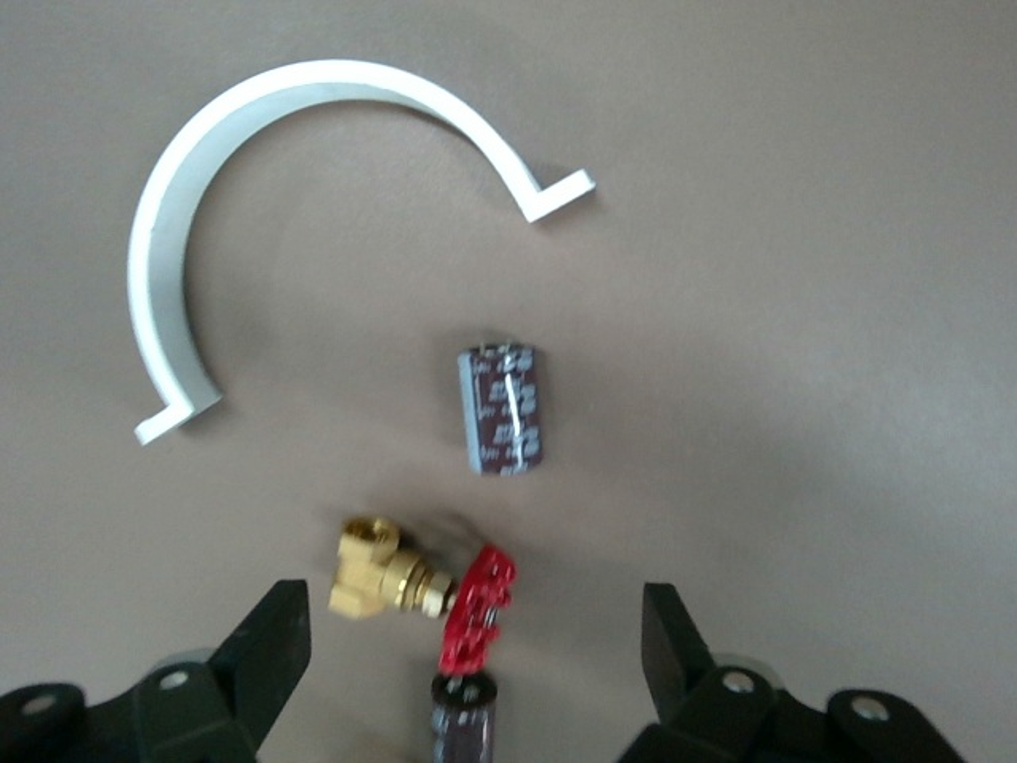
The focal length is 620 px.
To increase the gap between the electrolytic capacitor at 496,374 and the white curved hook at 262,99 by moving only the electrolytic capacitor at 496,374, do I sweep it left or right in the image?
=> right
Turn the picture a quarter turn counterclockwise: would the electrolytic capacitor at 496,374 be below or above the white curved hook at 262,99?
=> above
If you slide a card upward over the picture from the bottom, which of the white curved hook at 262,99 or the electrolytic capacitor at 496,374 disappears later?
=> the white curved hook
